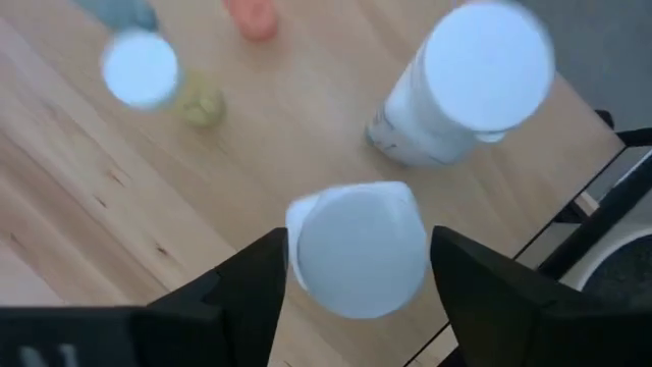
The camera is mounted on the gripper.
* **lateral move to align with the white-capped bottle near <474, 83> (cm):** 3 to the right
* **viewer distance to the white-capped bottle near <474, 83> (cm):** 10
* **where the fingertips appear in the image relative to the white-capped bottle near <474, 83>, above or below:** below
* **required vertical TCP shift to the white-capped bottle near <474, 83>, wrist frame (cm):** 5 up
